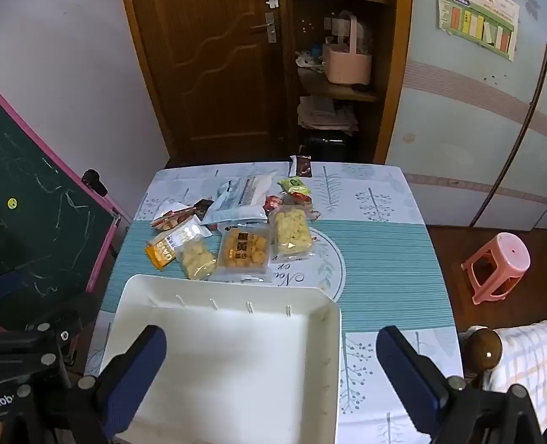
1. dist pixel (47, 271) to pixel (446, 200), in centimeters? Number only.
166.9
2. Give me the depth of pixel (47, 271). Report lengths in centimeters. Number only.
46.9
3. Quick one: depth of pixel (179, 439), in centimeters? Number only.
25.1
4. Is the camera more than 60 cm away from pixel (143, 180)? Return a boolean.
true
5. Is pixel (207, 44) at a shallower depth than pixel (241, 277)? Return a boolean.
false
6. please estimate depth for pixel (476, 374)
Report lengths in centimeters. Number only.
37.5
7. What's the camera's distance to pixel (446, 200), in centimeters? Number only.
115.8
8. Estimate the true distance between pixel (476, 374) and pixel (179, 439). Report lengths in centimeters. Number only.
62.0
